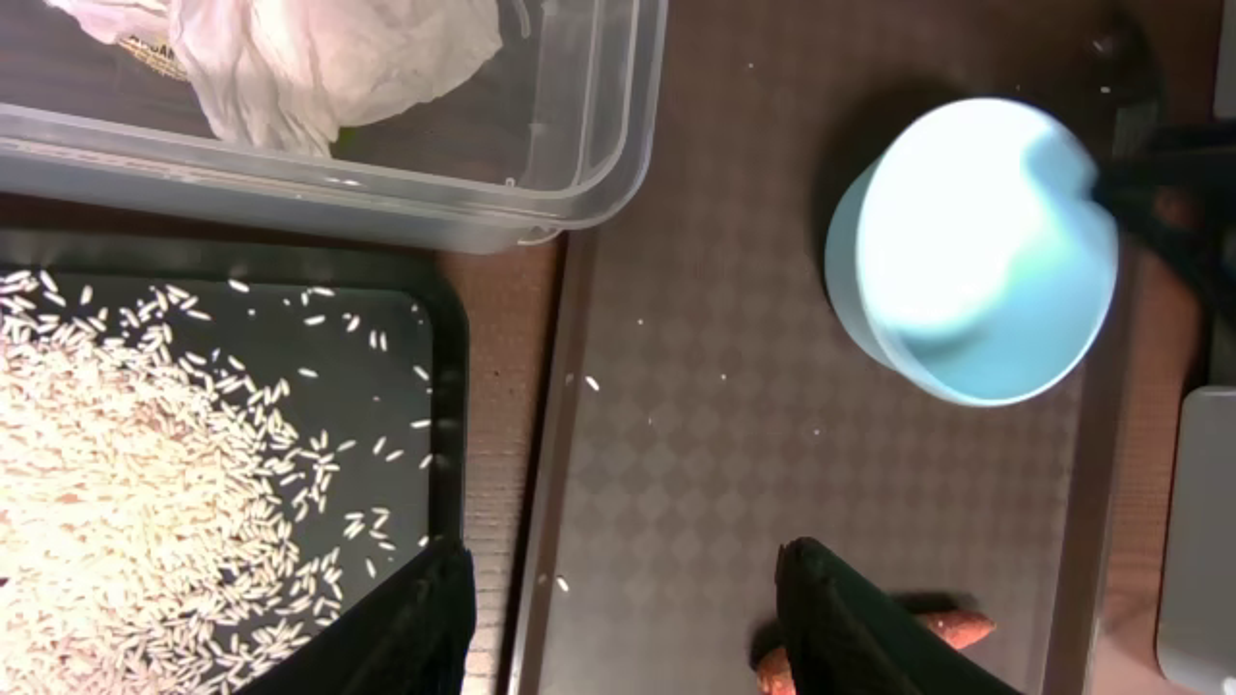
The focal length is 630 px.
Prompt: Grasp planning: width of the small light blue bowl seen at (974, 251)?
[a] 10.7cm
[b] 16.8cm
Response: a

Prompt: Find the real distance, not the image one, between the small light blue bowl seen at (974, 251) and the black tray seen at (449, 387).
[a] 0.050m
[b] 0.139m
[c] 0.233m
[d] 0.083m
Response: c

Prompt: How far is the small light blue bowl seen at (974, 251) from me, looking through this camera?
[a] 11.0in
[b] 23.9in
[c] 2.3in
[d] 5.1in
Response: a

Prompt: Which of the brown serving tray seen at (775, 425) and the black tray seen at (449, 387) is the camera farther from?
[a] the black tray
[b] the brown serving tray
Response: b

